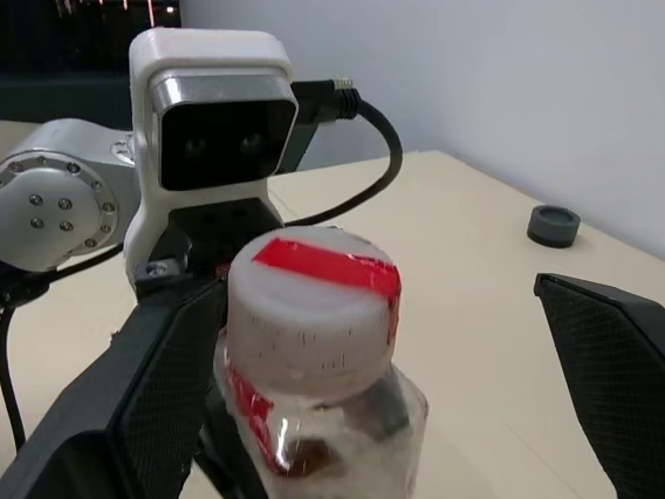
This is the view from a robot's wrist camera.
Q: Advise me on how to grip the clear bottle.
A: Hold it gently but firmly around its sides, keeping it upright and not squeezing hard enough to dent it.
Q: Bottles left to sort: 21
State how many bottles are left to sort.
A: There are 21 bottles left to sort.
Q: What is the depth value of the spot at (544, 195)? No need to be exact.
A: 713 millimeters
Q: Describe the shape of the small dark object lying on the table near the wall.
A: It is a short, round cylinder.
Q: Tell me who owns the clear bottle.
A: Can't tell from the photo.
